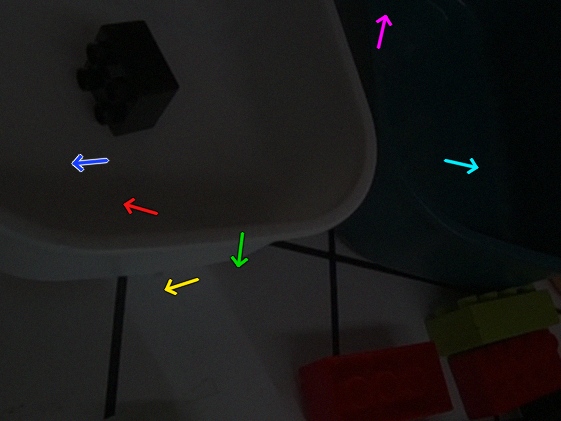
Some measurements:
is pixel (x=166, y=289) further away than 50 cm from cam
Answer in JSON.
{"estimate": false}
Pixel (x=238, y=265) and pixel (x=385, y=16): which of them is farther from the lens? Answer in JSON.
{"estimate": "pixel (x=385, y=16)"}
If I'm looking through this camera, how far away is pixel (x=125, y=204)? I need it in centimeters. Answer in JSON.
{"estimate_cm": 24.9}
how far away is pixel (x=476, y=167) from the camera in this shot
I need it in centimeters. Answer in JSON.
{"estimate_cm": 38.0}
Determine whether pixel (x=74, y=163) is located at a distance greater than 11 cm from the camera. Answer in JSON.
{"estimate": true}
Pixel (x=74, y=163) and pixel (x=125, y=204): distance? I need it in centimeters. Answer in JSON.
{"estimate_cm": 2.5}
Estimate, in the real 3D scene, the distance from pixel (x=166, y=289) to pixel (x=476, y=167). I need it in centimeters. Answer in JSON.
{"estimate_cm": 21.9}
